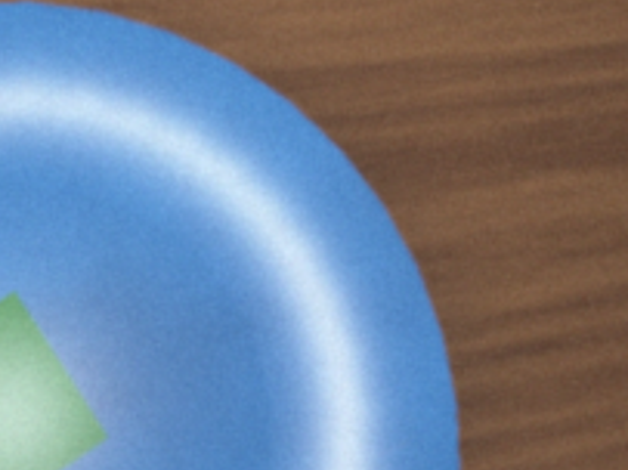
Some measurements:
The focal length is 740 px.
Could you estimate how far point (261,270) is from the camera? Round it.
19 centimetres

Point (304,10): how much farther than point (97,456)? Round it.
6 centimetres

How far is point (307,273) from me, looking through this camera? Round it.
20 centimetres

Camera distance of point (573,153)? Round it.
25 centimetres

